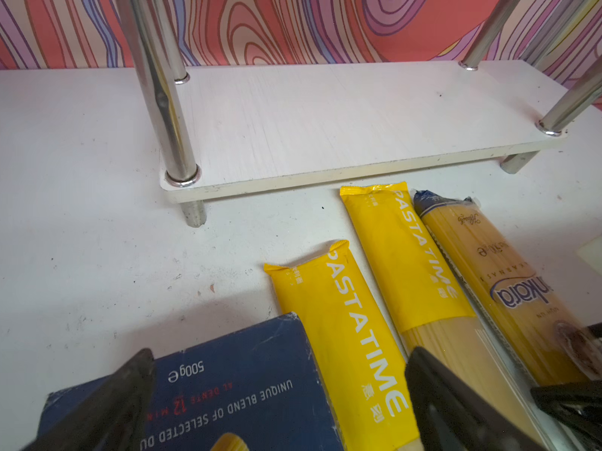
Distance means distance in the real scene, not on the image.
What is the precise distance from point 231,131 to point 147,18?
0.133 meters

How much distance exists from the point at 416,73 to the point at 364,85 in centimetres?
10.3

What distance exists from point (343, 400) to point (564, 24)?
0.928 m

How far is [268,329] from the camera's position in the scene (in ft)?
0.500

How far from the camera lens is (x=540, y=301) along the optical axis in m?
0.249

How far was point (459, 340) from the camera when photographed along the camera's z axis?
0.217m

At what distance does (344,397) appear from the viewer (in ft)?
0.608

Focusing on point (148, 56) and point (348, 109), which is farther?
point (348, 109)

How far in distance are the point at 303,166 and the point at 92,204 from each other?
235mm

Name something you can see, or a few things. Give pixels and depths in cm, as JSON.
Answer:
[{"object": "rigatoni box", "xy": [240, 375], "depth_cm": 13.9}]

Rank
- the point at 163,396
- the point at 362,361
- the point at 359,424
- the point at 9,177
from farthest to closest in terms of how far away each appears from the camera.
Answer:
the point at 9,177 → the point at 362,361 → the point at 359,424 → the point at 163,396

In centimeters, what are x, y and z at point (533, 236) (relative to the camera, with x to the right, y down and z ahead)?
(28.7, 1.2, 34.1)

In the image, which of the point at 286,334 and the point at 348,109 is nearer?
the point at 286,334

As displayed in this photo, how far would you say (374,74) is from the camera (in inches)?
14.77

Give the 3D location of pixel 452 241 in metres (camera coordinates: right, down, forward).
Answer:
(0.152, 0.015, 0.271)

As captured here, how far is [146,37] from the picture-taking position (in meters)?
0.132

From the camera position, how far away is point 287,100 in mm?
309

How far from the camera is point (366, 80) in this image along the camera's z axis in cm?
36.3
